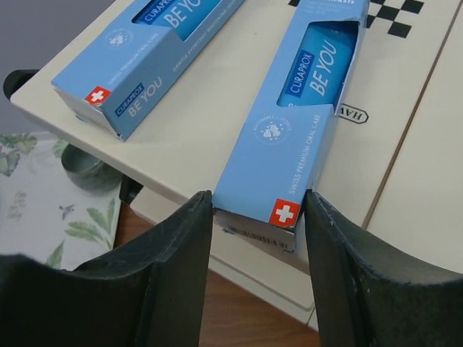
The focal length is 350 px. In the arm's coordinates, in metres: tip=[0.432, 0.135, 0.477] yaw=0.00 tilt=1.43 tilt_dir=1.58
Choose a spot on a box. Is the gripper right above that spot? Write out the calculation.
Box: pixel (112, 85)
Going straight down, the gripper lands at: (258, 198)
Offset right in the image ~ -0.074 m
Offset up in the image ~ 0.061 m
Image right, in the arm's axes = (cos(yaw), sin(yaw)) = (cos(0.00), sin(0.00)) = (1.000, 0.000)
Image up, in the arm's axes = (-sin(yaw), cos(yaw)) = (0.000, 1.000)
Move = offset right * image right + offset up * image up = -0.074 * (1.000, 0.000) + 0.061 * (0.000, 1.000) = (-0.074, 0.061) m
Goal = tip + move = (0.432, 0.135) + (-0.074, 0.061) = (0.358, 0.196) m
Distance to move = sqrt((-0.074)**2 + 0.061**2) = 0.096 m
Lined up (within 0.02 m)? 0.096 >= 0.02, so no
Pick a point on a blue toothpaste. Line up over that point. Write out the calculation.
Blue toothpaste: pixel (181, 6)
Going straight down, the gripper lands at: (258, 198)
Offset right in the image ~ -0.048 m
Offset up in the image ~ 0.130 m
Image right, in the arm's axes = (cos(yaw), sin(yaw)) = (cos(0.00), sin(0.00)) = (1.000, 0.000)
Image up, in the arm's axes = (-sin(yaw), cos(yaw)) = (0.000, 1.000)
Move = offset right * image right + offset up * image up = -0.048 * (1.000, 0.000) + 0.130 * (0.000, 1.000) = (-0.048, 0.130) m
Goal = tip + move = (0.432, 0.135) + (-0.048, 0.130) = (0.384, 0.265) m
Distance to move = sqrt((-0.048)**2 + 0.130**2) = 0.139 m
Lined up before moving (within 0.02 m)? 0.139 >= 0.02, so no
